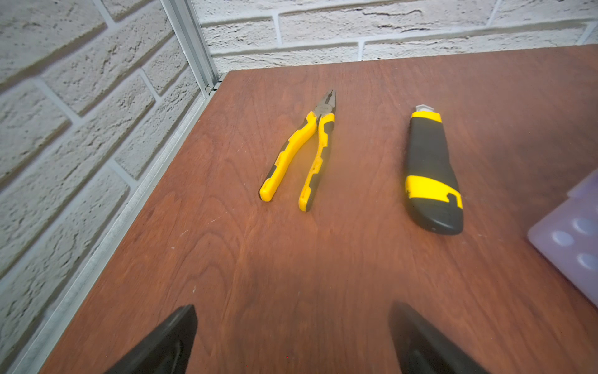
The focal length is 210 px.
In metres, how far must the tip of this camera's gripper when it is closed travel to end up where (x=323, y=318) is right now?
0.060

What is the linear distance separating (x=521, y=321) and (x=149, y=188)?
0.374 metres

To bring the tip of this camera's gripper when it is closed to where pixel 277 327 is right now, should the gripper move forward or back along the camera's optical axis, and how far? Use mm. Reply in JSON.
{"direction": "forward", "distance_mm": 48}

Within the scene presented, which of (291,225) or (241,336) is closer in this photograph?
(241,336)

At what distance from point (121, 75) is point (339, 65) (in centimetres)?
31.3

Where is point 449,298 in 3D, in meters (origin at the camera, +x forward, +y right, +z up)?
(0.140, 0.104, -0.067)

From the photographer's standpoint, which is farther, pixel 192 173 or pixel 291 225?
pixel 192 173

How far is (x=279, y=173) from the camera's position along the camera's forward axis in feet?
0.680

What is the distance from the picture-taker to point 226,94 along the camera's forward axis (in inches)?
13.69

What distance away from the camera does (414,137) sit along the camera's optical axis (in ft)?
0.679

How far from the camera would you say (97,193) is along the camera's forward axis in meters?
0.245

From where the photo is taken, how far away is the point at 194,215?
0.692ft

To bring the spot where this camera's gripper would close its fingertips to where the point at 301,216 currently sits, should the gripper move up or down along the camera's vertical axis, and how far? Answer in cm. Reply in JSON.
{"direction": "up", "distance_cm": 2.9}

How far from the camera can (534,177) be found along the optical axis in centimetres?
18.2

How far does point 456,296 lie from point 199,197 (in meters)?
0.233

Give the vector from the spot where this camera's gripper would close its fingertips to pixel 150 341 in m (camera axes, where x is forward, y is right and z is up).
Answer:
(-0.027, -0.047, 0.005)

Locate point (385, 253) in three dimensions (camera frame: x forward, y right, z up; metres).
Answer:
(0.162, 0.070, -0.046)

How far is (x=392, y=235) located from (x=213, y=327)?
149mm

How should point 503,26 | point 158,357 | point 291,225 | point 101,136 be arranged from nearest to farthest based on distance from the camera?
point 158,357 → point 291,225 → point 101,136 → point 503,26

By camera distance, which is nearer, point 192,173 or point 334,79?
point 192,173

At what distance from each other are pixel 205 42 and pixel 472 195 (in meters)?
0.459

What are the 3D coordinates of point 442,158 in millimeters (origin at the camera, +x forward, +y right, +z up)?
(186, 131, 27)

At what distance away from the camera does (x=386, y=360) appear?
0.412 ft

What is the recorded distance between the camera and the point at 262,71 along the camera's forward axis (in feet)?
1.241

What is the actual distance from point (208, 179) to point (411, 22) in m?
0.374

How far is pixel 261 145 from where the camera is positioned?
0.844 feet

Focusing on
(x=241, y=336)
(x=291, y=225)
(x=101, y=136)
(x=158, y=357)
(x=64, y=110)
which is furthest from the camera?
(x=101, y=136)
